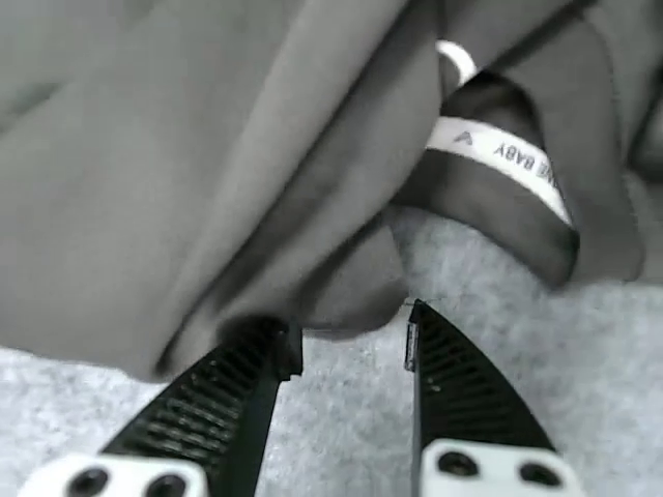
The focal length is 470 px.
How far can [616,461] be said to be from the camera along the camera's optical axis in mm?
169

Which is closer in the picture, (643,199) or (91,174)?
(91,174)

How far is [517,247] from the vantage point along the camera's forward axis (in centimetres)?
14.1

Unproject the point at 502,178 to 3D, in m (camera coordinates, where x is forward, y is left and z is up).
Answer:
(0.132, -0.052, 0.018)

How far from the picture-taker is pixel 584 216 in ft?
0.437

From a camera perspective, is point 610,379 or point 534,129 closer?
point 534,129

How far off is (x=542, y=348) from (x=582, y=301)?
20 millimetres

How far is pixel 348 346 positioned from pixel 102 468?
89 millimetres

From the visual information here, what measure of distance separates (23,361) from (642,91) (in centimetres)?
19.8

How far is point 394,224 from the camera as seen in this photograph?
146 millimetres

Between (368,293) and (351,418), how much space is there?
0.162ft

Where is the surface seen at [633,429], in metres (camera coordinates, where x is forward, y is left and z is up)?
(0.166, -0.112, -0.066)

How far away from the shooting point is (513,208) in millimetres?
135

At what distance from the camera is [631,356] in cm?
16.0

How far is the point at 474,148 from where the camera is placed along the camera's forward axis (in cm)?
13.1

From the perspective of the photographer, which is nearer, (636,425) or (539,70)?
(539,70)

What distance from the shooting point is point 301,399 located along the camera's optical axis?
153mm

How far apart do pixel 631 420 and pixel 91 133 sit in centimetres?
19.6

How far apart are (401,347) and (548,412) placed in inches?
2.30

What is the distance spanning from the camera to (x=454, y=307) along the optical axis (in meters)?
0.152

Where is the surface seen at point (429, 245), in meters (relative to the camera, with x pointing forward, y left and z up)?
(0.147, -0.035, -0.001)
